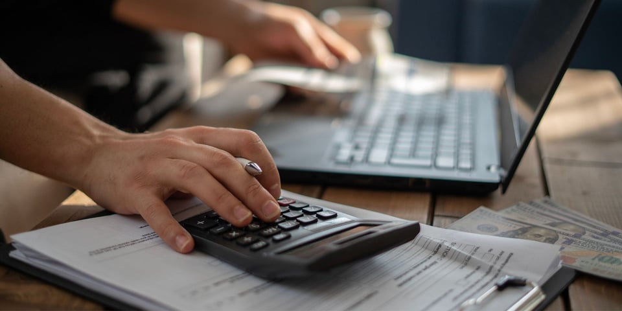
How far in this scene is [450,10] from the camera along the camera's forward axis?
260 cm

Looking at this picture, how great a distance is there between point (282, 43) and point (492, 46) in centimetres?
123

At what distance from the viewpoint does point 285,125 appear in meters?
0.90

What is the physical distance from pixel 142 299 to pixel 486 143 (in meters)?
0.53

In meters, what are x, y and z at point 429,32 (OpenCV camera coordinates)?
(0.53, -0.55, 2.62)

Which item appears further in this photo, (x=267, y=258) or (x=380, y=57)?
(x=380, y=57)

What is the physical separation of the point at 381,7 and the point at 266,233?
9.05 ft

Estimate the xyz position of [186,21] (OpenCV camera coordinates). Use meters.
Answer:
(-0.26, -0.29, 1.25)

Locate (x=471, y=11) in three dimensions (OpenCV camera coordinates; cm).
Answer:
(65, -59, 238)

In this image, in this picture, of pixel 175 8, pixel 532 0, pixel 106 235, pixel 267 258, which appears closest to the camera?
pixel 267 258

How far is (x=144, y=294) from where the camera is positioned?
43 centimetres

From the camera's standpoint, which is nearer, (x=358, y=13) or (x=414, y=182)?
(x=414, y=182)

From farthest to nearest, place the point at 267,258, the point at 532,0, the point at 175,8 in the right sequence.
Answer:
the point at 532,0, the point at 175,8, the point at 267,258

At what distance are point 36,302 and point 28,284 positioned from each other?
0.03m

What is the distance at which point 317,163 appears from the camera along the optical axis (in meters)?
0.74

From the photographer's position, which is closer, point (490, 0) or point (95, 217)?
point (95, 217)

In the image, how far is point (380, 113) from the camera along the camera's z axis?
0.96 meters

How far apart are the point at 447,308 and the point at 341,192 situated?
291 mm

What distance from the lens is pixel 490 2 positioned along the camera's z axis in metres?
2.19

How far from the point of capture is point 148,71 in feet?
4.42

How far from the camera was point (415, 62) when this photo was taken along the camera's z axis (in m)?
1.28

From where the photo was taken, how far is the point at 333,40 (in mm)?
1216

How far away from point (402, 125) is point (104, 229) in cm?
50
